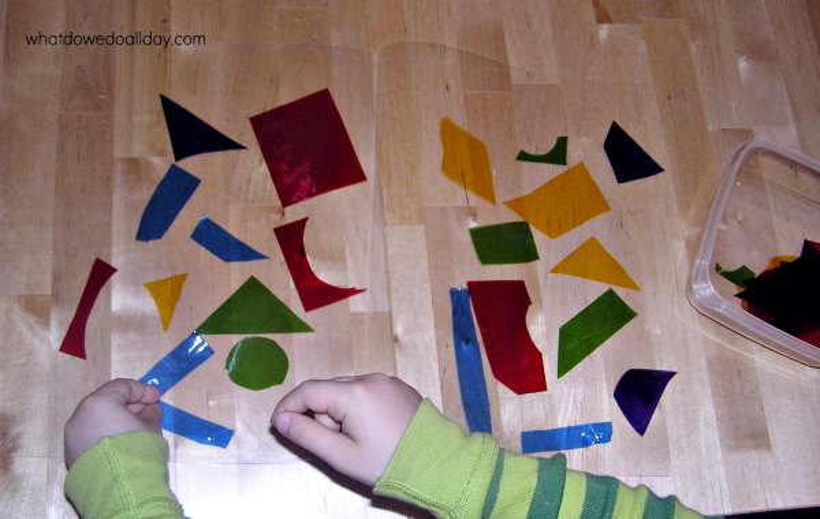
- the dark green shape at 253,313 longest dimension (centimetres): 7.4
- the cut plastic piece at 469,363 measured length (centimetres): 9.4
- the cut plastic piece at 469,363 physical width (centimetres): 1.6
